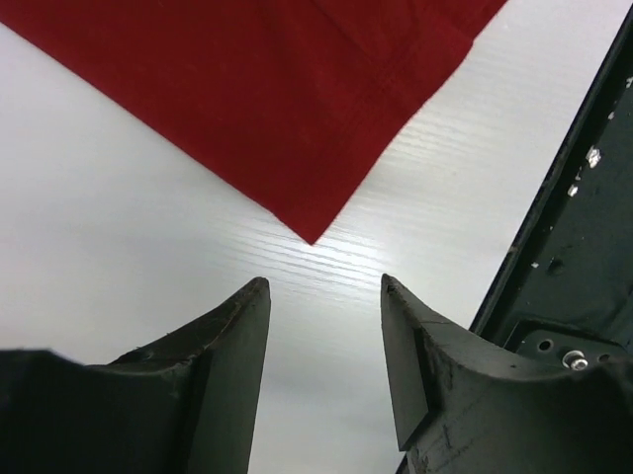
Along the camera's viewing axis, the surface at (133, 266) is 20.7 cm out.
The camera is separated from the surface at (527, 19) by 17.1 cm.
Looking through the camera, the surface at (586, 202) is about 20.3 cm away.
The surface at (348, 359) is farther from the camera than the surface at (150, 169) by 5.0 cm.
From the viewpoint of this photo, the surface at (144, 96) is 17.5 cm away.
